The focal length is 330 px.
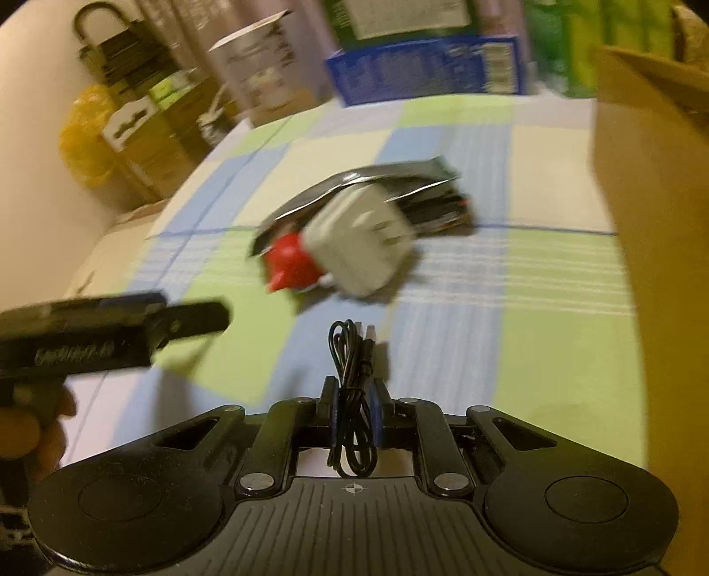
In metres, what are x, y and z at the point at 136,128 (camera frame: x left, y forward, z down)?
(0.968, 1.092, -0.800)

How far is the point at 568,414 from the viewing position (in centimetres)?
14.8

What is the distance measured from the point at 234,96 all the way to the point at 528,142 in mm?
480

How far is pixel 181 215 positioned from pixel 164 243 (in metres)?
0.06

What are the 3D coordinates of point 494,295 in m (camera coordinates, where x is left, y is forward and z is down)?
(-0.094, 0.207, -0.008)

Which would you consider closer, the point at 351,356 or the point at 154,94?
the point at 351,356

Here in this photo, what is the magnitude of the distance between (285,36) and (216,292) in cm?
41.8

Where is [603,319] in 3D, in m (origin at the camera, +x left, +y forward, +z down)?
(-0.160, 0.169, 0.007)

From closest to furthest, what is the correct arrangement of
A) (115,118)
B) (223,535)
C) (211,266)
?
(223,535) < (211,266) < (115,118)

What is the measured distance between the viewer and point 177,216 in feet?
1.42

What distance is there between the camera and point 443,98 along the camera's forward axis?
387 millimetres

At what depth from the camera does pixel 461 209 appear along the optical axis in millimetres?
232

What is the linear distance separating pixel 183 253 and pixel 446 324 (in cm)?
31.9

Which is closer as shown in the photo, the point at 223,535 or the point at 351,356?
the point at 223,535

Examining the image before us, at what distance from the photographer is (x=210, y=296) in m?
0.30

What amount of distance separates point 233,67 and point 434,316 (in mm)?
526

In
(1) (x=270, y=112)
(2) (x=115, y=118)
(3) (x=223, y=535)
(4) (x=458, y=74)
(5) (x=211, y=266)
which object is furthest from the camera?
(2) (x=115, y=118)

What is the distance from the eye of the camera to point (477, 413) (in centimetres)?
8.6

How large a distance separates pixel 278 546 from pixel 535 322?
0.638ft

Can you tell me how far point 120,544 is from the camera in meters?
0.03

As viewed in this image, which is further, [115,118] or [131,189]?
[131,189]

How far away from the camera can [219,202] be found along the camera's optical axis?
40.3 cm

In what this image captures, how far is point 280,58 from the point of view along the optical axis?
416 mm
